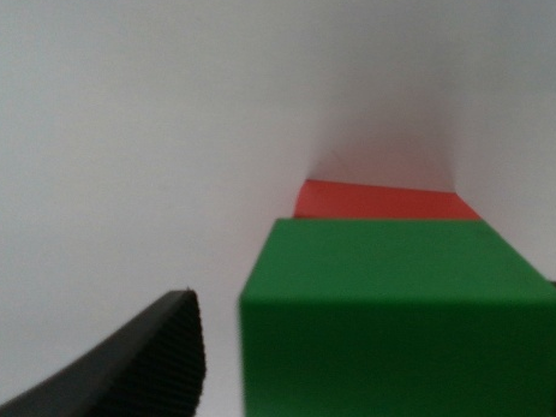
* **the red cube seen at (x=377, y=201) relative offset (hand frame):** Right 0 centimeters, up 2 centimeters and forward 5 centimeters
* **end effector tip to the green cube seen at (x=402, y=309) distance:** 3 centimeters
